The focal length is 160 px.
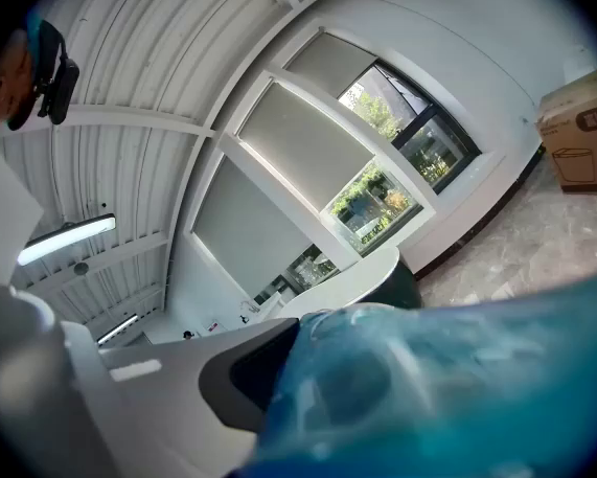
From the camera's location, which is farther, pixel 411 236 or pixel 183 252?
pixel 183 252

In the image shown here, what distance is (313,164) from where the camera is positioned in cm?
149.5

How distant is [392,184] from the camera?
4.753 ft

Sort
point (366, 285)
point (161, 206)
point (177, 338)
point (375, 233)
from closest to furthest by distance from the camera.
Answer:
point (366, 285)
point (375, 233)
point (161, 206)
point (177, 338)

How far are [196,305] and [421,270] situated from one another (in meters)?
4.020

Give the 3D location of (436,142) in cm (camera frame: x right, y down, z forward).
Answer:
(138.8, -98.7, 113.9)

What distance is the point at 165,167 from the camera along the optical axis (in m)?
1.601

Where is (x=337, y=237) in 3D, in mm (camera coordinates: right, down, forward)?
(372, -11, 1489)

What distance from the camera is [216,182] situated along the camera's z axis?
1.996 metres

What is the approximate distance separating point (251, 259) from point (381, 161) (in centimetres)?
196.7

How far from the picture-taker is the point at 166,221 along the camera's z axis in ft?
7.097

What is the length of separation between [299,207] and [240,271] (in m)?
1.417

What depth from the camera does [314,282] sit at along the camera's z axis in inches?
81.83

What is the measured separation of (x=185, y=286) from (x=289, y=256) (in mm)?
2634

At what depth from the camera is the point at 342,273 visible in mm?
1508

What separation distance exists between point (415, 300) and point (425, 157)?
138.9 cm

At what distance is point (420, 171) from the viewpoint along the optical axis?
129.6 cm

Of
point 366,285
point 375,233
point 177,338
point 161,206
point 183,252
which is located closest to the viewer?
point 366,285

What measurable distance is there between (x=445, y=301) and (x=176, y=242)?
3.786 meters

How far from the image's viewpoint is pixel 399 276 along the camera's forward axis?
863 mm

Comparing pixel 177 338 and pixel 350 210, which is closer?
pixel 350 210

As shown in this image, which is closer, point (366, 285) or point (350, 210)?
point (366, 285)

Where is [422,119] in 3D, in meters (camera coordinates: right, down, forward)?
(1.187, -1.161, 1.062)
